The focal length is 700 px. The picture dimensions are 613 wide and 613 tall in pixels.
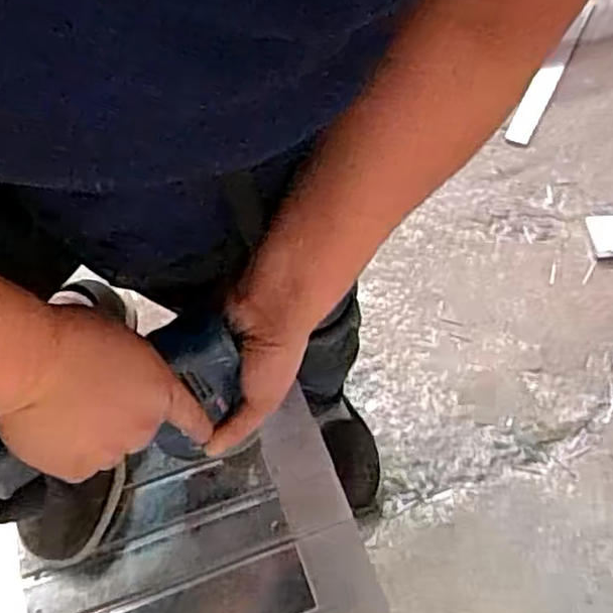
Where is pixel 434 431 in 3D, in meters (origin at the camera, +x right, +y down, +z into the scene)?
(0.229, 0.225, 1.247)

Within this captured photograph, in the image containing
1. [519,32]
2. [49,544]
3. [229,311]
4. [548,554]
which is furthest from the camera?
[548,554]

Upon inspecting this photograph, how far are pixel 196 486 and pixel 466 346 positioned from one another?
0.809 metres

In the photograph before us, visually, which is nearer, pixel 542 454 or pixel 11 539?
pixel 11 539

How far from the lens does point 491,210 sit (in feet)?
4.955

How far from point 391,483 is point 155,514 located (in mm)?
637

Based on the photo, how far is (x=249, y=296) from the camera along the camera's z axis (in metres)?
0.469

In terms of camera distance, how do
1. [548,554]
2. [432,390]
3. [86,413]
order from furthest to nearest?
1. [432,390]
2. [548,554]
3. [86,413]

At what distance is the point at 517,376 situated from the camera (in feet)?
4.290

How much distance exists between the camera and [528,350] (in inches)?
52.58

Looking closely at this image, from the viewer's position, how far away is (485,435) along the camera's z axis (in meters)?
1.242

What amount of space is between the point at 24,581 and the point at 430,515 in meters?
0.739

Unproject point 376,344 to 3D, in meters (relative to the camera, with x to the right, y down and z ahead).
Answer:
(0.136, 0.074, 1.347)

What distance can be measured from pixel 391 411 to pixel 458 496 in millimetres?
188

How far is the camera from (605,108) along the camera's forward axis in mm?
1681

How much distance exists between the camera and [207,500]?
663mm

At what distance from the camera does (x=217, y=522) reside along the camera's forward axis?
651 mm

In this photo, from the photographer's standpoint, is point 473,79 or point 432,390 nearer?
point 473,79

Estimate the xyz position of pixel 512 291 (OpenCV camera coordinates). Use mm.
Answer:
(414, -28, 1400)

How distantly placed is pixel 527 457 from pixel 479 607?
0.261 metres

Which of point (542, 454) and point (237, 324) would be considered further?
point (542, 454)

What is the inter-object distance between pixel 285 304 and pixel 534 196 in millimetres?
1215

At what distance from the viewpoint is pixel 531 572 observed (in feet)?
3.785
